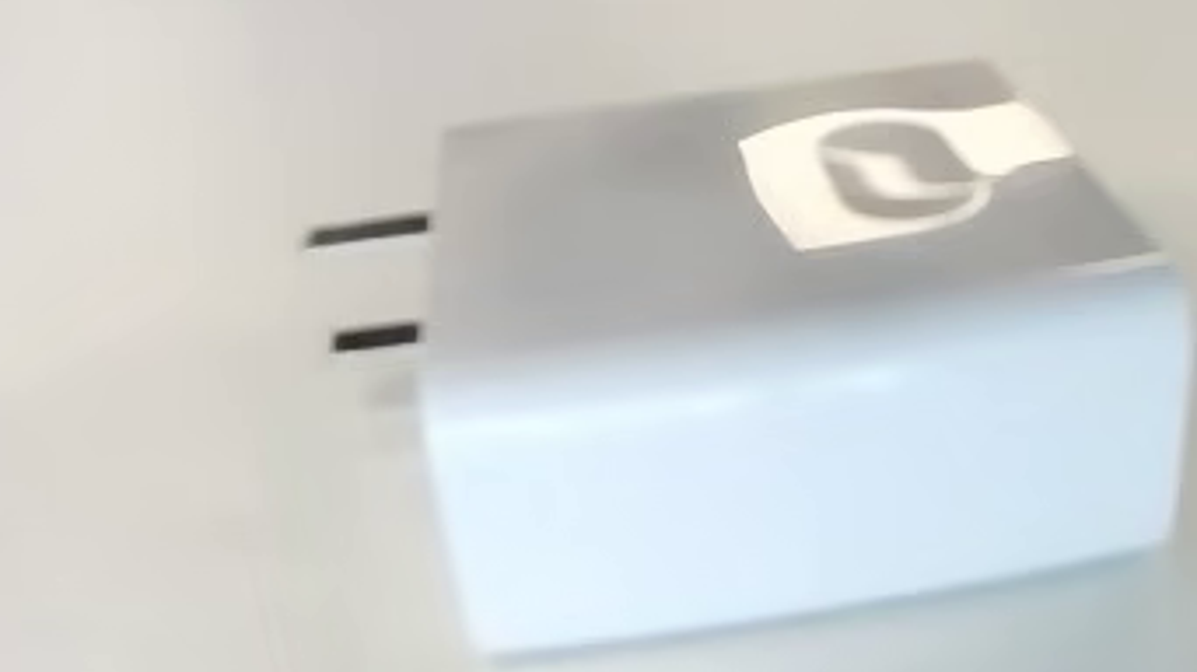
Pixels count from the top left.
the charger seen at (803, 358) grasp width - 6.4 centimeters
